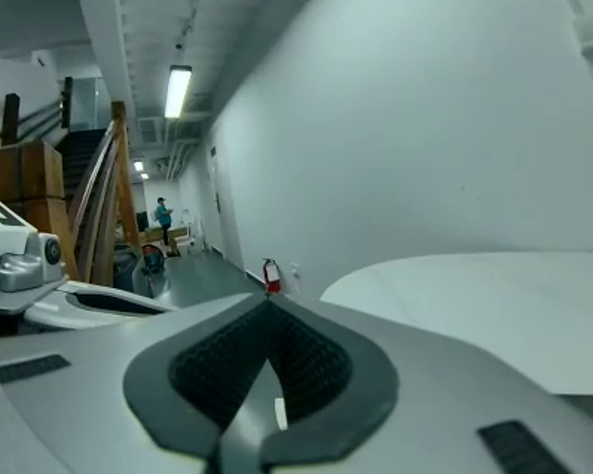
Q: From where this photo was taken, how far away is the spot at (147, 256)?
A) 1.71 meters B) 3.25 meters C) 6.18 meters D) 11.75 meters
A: B)
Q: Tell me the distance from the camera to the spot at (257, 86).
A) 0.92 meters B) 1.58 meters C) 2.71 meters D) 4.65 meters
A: B)
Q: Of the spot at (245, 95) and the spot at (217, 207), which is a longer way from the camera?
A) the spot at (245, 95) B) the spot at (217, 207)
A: B)
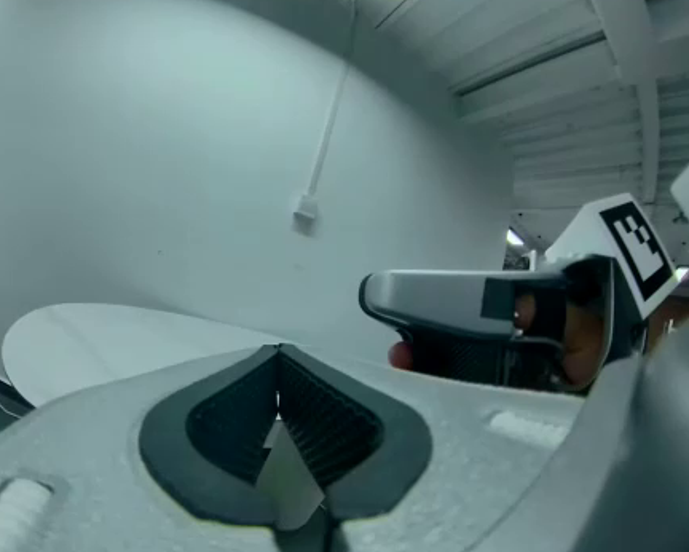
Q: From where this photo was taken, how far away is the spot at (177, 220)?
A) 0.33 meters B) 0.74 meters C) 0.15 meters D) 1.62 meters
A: B)
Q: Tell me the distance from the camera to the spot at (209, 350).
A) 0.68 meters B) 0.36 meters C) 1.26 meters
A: A)
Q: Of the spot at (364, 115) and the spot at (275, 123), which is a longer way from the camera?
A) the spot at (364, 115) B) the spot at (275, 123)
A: A)
